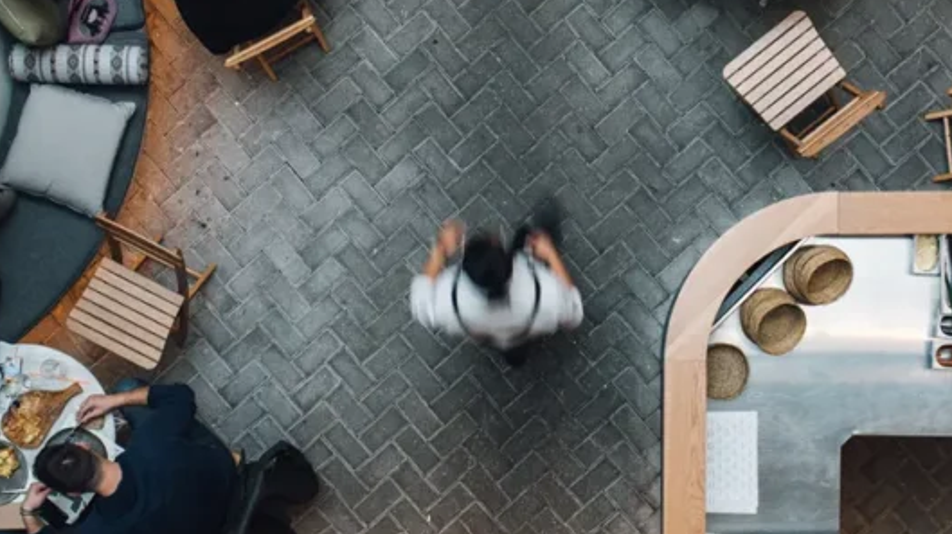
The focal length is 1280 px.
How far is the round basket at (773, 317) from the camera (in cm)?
520.7
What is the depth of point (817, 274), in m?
5.18
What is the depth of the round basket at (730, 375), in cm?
523.8
